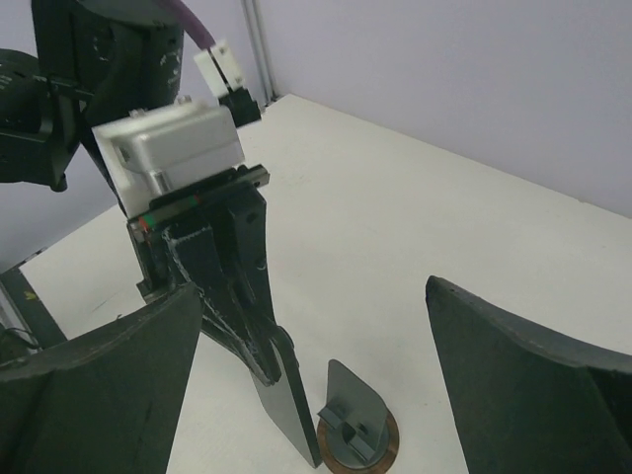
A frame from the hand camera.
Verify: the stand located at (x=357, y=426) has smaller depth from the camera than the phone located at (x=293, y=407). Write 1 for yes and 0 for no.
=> 0
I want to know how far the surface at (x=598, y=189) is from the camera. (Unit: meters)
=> 0.598 m
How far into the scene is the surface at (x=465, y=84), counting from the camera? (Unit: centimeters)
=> 64.4 cm
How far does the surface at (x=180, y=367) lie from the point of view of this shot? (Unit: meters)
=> 0.125 m
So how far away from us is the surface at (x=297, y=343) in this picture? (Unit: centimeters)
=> 52.8 cm
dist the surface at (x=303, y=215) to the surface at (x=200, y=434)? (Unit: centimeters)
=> 37.8 cm
